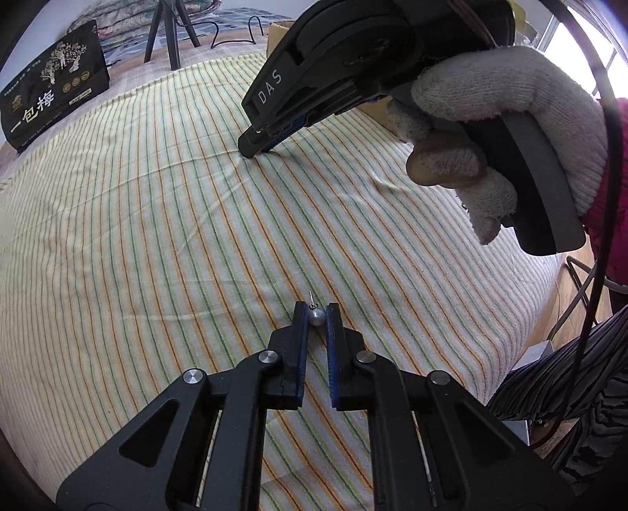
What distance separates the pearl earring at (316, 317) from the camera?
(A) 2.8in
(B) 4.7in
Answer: (B)
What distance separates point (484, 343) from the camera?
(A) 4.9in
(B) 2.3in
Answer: (A)
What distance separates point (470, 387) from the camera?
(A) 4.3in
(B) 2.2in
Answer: (A)
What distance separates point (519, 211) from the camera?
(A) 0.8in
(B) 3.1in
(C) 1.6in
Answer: (B)
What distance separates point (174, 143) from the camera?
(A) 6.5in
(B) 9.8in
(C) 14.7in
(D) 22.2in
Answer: (A)
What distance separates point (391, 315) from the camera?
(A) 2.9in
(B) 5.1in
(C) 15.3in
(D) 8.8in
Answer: (B)
